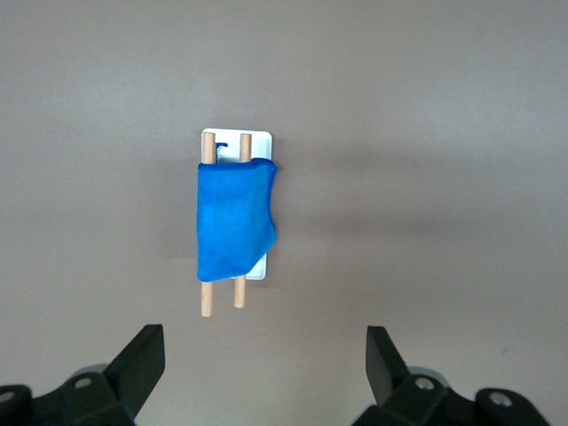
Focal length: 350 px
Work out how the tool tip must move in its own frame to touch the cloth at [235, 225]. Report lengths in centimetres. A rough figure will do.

6 left, then 3 up, then 28 forward

